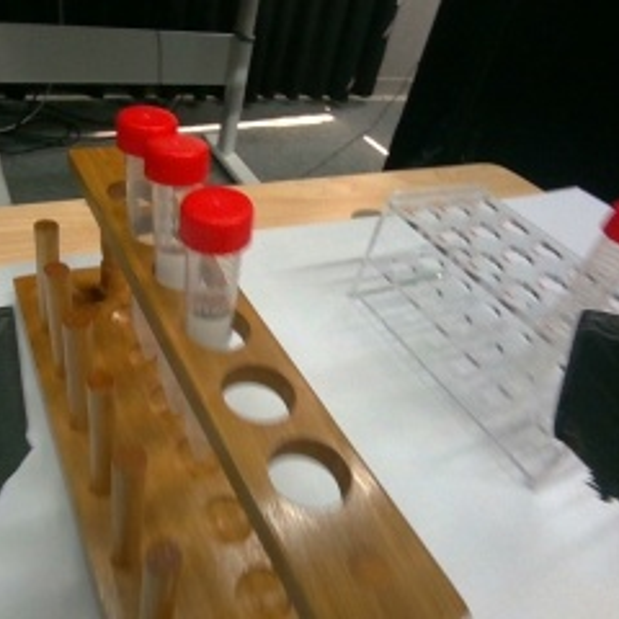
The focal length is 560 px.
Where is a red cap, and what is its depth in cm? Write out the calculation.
Pixel: (215, 207)
Opposite edges: (181, 220), (251, 220)
Span in the image = 251 - 181 = 70 px
True span ~ 1.9 cm
Depth = focal length * true span / span in the image = 560 * 1.9 / 70 = 15.2 cm
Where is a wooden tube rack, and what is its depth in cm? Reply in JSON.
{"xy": [272, 558], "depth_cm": 13.5}
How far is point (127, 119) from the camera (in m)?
0.190
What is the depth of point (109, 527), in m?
0.200
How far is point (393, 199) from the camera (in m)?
0.316
